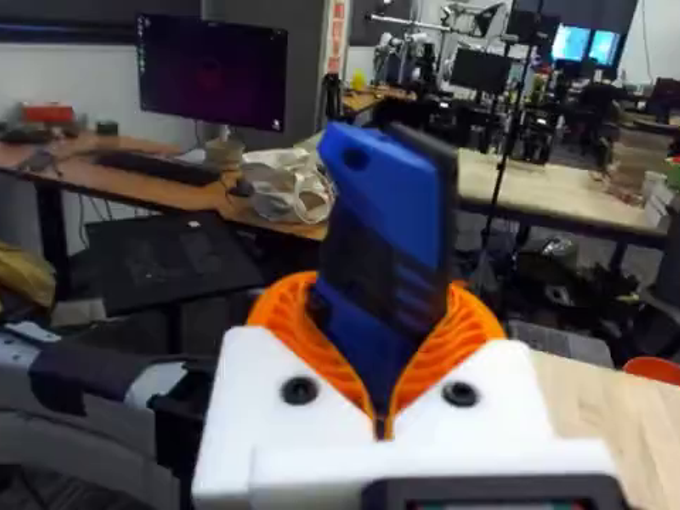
Prompt: Tell me which of point <676, 81> and point <199, 238> sits nearer to the lens.
Response: point <199, 238>

Prompt: Is point <13, 203> farther from the camera than point <160, 390>?
Response: yep

Prompt: the depth at point <553, 183> (feet)? Round it. Number only.
Response: 7

